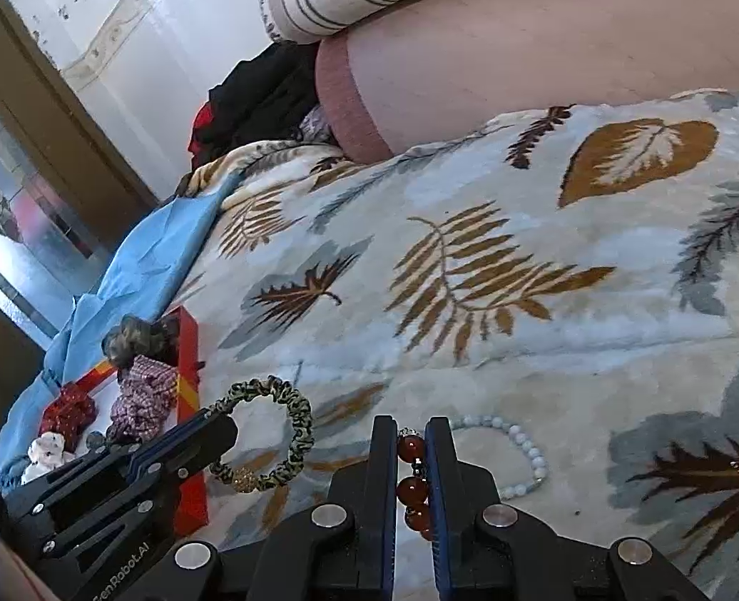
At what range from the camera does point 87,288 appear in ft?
3.60

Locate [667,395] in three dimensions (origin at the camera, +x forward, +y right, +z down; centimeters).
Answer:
(17.1, 14.2, 4.5)

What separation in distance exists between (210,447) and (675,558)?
213 mm

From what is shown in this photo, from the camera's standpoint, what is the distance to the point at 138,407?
1.152ft

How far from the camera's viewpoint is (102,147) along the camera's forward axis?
111.2cm

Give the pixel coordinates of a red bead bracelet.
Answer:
[412, 491]

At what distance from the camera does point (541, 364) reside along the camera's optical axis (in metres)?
0.22

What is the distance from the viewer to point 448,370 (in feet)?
0.83

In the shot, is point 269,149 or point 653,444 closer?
point 653,444

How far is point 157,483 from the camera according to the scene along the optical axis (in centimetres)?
15.6

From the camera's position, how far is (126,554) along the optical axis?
0.393 feet

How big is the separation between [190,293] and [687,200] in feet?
1.82

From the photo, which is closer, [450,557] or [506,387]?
[450,557]

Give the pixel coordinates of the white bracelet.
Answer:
(526,452)

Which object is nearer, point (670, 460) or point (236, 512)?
point (670, 460)

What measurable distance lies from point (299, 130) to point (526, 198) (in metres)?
0.47

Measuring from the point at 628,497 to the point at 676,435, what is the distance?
0.04m

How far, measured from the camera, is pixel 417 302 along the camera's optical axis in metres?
0.31

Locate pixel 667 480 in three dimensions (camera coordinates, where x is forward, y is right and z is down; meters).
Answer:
(0.145, 0.127, 0.078)
